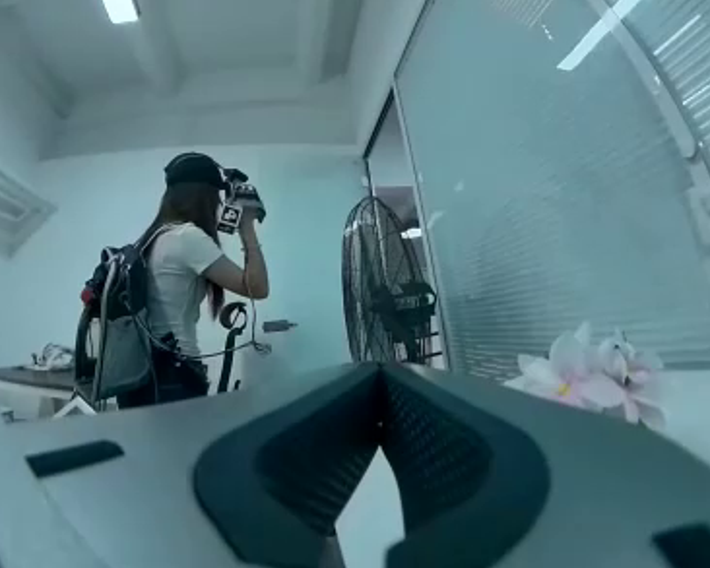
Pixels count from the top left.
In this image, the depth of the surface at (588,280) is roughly 56.9 cm.
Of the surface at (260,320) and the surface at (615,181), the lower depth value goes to the surface at (615,181).
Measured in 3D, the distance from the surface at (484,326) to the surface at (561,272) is 42.8 cm.
